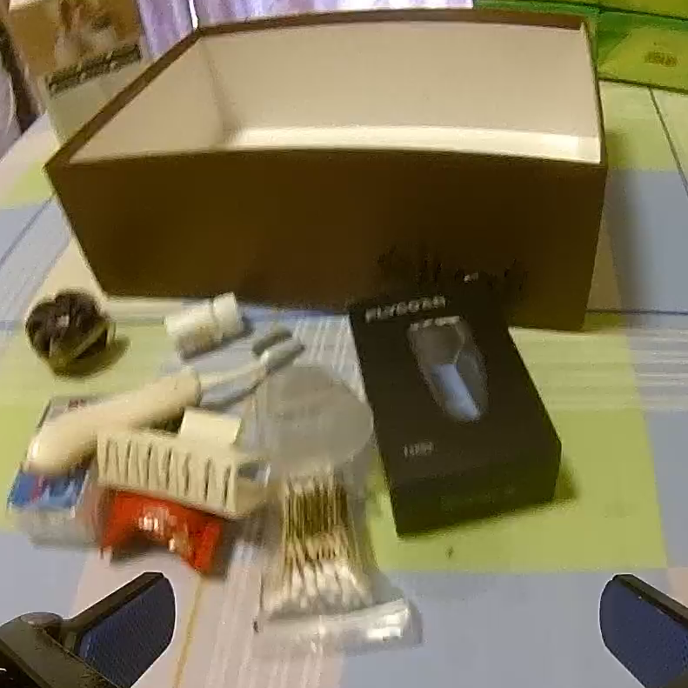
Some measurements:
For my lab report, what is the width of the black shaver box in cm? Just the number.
7.7

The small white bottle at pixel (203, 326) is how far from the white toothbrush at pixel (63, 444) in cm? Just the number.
12.5

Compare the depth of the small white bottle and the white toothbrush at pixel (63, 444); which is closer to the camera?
white toothbrush

